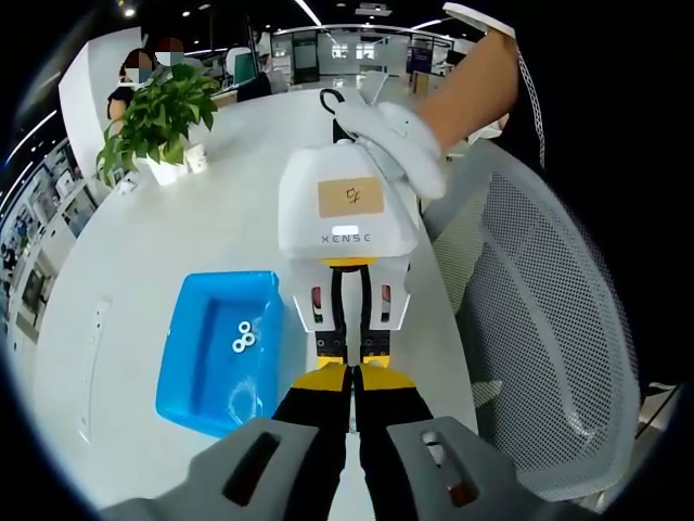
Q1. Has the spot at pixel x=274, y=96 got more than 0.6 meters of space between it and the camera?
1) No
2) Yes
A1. 2

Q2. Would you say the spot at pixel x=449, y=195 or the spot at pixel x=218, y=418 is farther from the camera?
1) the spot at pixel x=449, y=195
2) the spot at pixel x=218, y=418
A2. 1

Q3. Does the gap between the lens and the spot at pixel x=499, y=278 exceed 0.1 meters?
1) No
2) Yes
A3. 2

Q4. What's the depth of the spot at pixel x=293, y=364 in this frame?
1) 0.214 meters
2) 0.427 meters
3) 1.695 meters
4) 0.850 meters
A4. 1

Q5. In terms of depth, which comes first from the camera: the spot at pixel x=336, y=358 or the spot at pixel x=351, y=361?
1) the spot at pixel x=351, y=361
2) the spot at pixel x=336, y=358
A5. 2

